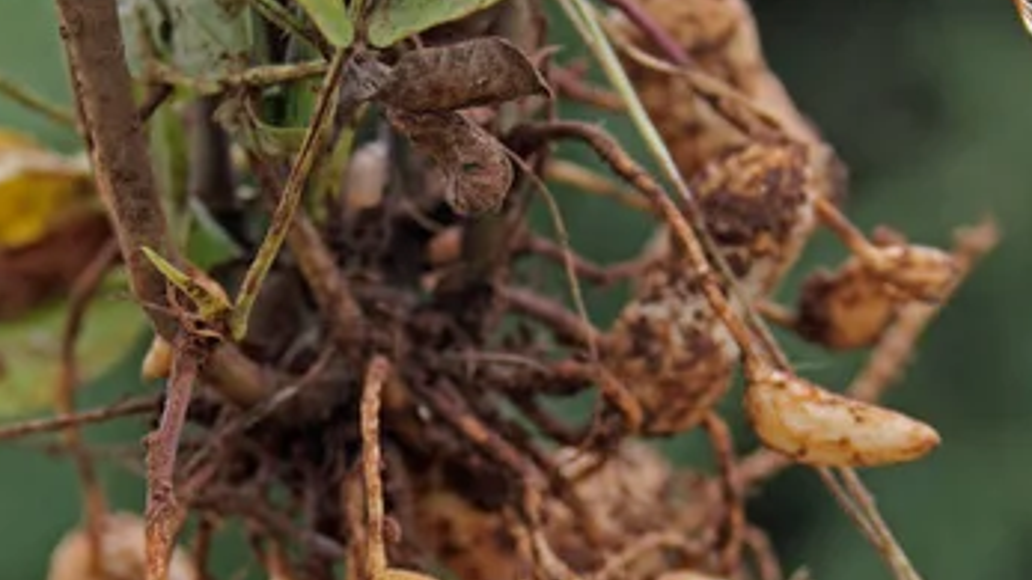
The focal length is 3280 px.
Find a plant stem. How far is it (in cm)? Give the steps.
Position in the image: (289, 197)
Endpoints: (233, 337), (346, 52)
Size in pixels = √((346 − 233)² + (337 − 52)²) = 307 px
Physical size ≈ 2.5 cm
Distance from the camera = focal length × physical size ÷ size in pixels = 3280 × 2.5 ÷ 307 = 26.7 cm
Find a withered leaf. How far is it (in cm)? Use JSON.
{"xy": [4, 278], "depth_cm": 37.3}
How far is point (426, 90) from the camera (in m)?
0.267
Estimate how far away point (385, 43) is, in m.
0.265
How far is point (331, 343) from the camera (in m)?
0.315
